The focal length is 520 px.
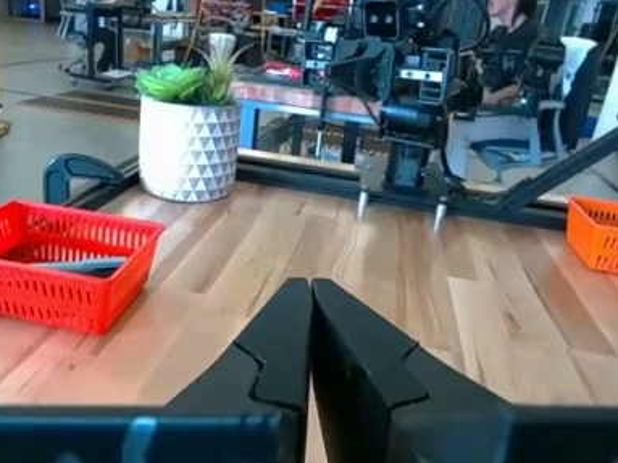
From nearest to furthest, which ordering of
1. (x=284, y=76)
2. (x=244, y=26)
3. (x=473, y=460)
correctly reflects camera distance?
1. (x=473, y=460)
2. (x=284, y=76)
3. (x=244, y=26)

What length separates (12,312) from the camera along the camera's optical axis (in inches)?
15.30

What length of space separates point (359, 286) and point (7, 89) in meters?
5.396

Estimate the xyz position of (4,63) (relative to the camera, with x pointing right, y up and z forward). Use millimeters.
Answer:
(-2938, 1617, 4754)

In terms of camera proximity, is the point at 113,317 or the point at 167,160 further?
the point at 167,160

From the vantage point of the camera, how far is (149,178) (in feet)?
2.208

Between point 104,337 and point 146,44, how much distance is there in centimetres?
523.8

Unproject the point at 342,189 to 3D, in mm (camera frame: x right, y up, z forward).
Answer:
(48, 61, 764)

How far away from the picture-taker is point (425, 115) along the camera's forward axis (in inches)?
27.08

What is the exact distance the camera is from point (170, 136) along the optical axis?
2.082ft

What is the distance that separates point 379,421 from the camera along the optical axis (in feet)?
0.210

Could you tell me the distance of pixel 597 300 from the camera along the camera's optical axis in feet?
1.814

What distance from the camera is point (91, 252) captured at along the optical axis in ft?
1.545

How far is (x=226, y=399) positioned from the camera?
59 mm

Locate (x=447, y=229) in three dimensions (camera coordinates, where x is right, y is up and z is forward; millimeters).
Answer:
(178, 3, 690)

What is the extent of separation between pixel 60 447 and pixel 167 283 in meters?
0.460

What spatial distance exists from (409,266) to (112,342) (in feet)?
1.044

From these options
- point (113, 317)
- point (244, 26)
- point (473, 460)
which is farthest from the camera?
point (244, 26)

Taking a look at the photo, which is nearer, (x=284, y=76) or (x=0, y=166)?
(x=284, y=76)

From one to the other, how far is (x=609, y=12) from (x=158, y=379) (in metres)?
4.936

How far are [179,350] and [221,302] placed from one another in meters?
0.078

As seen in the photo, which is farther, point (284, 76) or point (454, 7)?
point (284, 76)

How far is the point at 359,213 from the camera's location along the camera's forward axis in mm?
708
